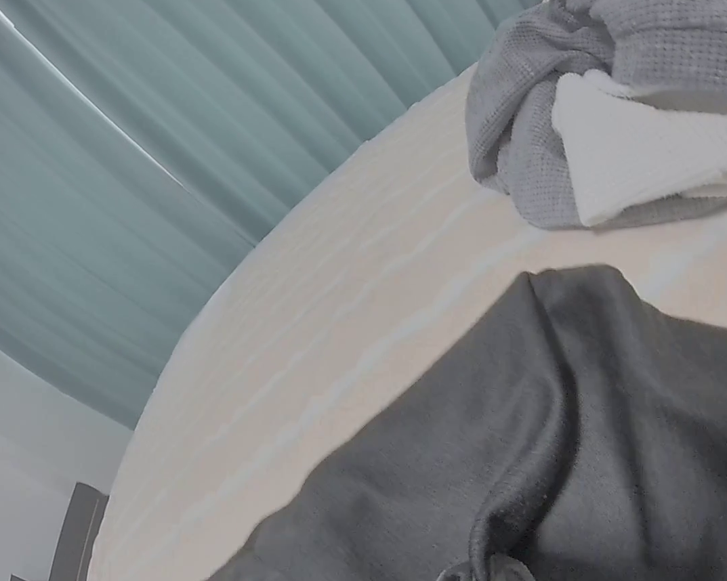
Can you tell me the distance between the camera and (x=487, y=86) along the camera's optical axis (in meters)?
0.21

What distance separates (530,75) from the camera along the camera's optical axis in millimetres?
176

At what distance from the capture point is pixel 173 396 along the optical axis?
69.1 centimetres

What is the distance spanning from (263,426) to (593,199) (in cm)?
25.5

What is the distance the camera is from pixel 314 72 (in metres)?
1.21

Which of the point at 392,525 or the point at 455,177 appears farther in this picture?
the point at 455,177

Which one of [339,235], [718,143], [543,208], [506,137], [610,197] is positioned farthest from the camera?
[339,235]

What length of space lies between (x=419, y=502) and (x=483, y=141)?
21.4 cm

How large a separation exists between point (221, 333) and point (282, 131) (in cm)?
94.8

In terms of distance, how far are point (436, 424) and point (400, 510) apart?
0.113 ft

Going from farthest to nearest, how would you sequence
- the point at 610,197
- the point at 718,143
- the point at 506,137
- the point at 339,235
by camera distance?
the point at 339,235
the point at 506,137
the point at 610,197
the point at 718,143

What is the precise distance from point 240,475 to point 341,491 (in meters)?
0.15

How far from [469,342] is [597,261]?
0.07m

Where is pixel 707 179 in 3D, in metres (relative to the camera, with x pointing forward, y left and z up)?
(0.086, -0.113, 0.048)

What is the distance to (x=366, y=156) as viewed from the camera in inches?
29.92

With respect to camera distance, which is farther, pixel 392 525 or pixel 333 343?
pixel 333 343

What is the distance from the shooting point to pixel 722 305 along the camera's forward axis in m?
0.07

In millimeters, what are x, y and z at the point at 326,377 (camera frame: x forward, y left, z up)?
(228, 25, -55)

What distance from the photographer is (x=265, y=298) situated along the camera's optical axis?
52.0 centimetres

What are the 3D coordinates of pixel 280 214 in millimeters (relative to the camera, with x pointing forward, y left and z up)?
(1492, 340, 309)

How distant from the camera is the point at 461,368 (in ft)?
0.42

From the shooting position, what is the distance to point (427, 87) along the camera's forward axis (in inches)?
48.46
